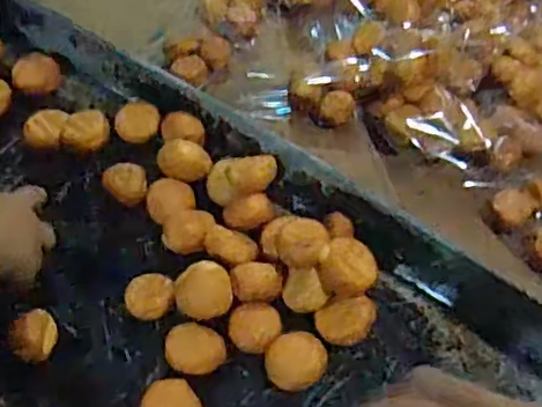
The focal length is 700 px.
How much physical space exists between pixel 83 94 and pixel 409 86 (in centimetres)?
40.7

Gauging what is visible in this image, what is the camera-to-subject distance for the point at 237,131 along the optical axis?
0.700 m

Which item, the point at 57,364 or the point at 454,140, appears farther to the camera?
the point at 454,140

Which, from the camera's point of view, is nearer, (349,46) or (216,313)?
(216,313)

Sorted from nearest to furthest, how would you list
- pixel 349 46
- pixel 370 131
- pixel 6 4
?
pixel 6 4 → pixel 370 131 → pixel 349 46

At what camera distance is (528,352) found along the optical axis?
0.611 m

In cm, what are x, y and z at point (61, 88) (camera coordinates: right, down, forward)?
(-23.8, -13.1, 79.2)

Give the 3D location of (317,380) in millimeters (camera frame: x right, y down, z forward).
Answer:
(40, 154, 607)

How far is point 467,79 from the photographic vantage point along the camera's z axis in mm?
909

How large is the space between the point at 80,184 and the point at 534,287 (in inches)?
20.79

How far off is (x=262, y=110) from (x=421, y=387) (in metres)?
0.673

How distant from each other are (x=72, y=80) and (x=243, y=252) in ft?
1.006

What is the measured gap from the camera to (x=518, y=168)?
88.1cm

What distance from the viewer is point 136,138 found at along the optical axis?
2.416 feet

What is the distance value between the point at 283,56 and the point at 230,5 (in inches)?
4.30

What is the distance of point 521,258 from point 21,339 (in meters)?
0.560

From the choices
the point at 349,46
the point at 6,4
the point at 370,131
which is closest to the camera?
the point at 6,4

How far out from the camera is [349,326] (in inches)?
24.40

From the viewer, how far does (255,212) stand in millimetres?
672

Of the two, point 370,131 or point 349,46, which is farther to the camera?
point 349,46

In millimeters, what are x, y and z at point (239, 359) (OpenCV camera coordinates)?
(-27, 137, 614)

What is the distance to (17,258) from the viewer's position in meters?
0.590

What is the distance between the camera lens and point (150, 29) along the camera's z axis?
1.051 meters
